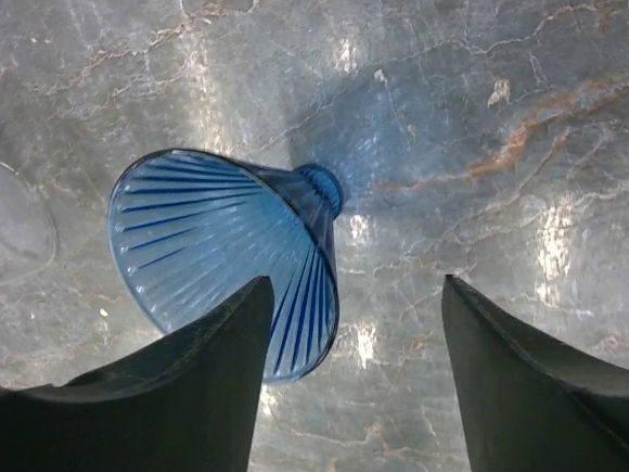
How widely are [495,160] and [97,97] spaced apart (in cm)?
21.6

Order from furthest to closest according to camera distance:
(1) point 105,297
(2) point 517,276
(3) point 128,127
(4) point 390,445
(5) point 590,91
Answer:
1. (1) point 105,297
2. (4) point 390,445
3. (3) point 128,127
4. (2) point 517,276
5. (5) point 590,91

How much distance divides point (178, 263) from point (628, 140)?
17.9cm

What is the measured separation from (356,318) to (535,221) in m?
0.111

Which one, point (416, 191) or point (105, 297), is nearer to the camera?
point (416, 191)

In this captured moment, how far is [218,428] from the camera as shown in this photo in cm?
9.4

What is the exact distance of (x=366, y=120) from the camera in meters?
0.201

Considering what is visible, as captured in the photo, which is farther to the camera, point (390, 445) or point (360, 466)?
point (360, 466)

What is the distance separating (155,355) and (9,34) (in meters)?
0.270

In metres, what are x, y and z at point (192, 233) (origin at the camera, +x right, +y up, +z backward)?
(-0.050, 0.001, -0.199)

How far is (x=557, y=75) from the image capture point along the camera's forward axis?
15.8 cm

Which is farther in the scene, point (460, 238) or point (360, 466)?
point (360, 466)

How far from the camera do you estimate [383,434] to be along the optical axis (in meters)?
0.291

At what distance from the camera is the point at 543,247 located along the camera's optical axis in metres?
0.188

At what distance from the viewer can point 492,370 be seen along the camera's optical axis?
0.089 metres

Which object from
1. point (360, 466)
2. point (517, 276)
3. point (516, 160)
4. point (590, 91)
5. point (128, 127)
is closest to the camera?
point (590, 91)

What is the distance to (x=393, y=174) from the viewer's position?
206mm

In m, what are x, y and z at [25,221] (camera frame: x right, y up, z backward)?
(-0.209, 0.010, -0.362)

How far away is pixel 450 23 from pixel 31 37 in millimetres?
232

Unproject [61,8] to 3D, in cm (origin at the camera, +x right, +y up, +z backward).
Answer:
(-12.9, 11.7, -25.2)

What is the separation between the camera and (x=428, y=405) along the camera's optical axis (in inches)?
10.28

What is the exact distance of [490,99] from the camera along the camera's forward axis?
0.566 feet

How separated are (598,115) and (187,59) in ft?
0.599
